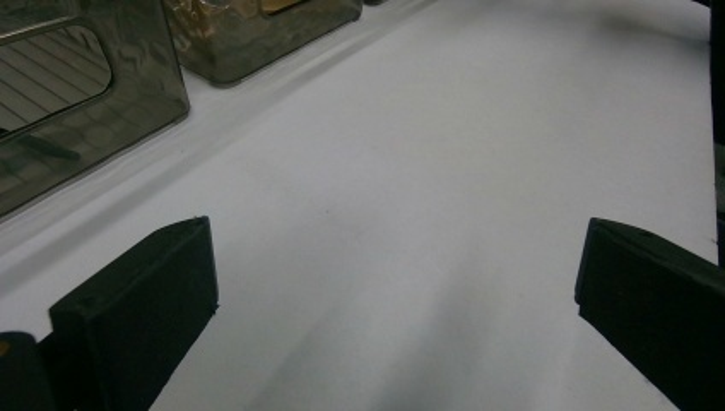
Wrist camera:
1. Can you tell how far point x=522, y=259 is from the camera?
16.5 cm
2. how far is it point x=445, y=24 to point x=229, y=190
24.4 cm
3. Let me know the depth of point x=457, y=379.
12.8 cm
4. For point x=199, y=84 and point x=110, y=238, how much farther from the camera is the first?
7.1 cm
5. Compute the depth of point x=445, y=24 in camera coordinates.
31.5 cm
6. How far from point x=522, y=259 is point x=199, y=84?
20.0 cm
